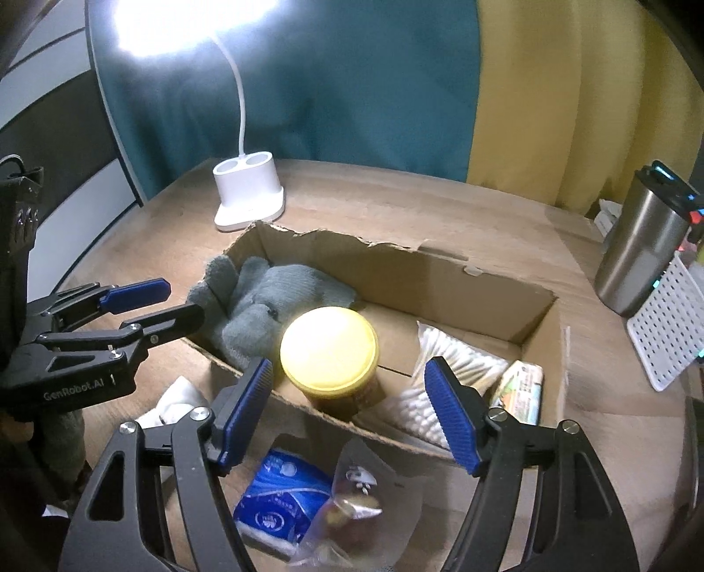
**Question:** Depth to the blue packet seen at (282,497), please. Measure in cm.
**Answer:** 12.9 centimeters

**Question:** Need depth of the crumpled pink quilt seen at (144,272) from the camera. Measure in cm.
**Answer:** I can't spot any crumpled pink quilt.

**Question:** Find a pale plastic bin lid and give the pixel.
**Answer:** I don't see a pale plastic bin lid.

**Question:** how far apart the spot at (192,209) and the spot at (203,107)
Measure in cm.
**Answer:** 27.2 centimeters

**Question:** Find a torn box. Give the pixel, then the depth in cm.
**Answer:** (506,304), 17.7 centimeters

